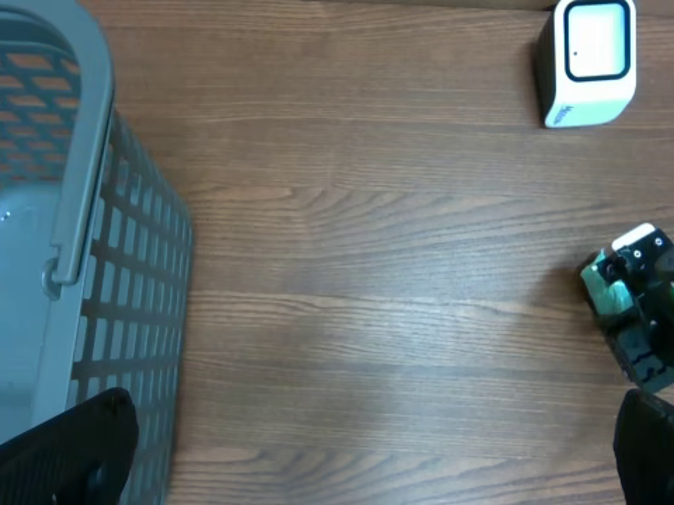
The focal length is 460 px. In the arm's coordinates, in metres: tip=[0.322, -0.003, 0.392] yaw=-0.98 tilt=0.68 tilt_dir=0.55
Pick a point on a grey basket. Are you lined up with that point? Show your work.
Grey basket: at (55, 225)
Going straight down, the gripper lands at: (354, 368)
Offset right in the image ≈ -0.150 m
Offset up in the image ≈ 0.074 m
Image right, in the arm's axes = (cos(yaw), sin(yaw)) = (cos(-0.98), sin(-0.98)) = (0.557, -0.830)
Image up, in the arm's axes = (-sin(yaw), cos(yaw)) = (0.830, 0.557)
Move = offset right × image right + offset up × image up = -0.150 × (0.557, -0.830) + 0.074 × (0.830, 0.557) = (-0.022, 0.166) m
New position = tip + move = (0.322, -0.003) + (-0.022, 0.166) = (0.300, 0.163) m
Distance to move = √((-0.022)² + 0.166²) = 0.167 m
Lined up (within 0.02 m)? 0.167 ≥ 0.02, so no
